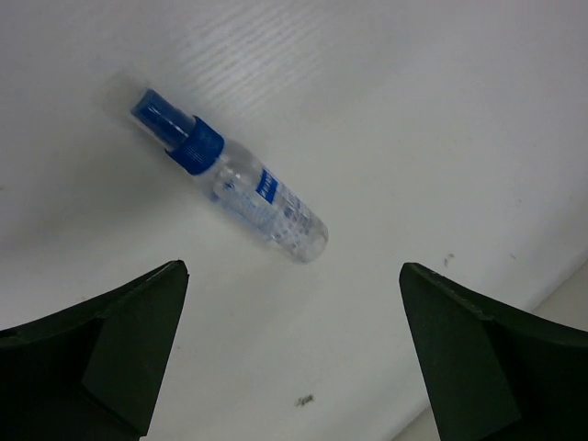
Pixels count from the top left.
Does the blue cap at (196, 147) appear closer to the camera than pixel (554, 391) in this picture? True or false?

false

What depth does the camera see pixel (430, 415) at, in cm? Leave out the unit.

52.2

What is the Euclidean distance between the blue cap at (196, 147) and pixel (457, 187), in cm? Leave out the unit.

23.8

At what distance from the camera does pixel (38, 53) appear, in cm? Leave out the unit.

13.6

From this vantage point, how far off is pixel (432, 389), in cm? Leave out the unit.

11.4

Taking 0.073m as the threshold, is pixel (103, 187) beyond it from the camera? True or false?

true

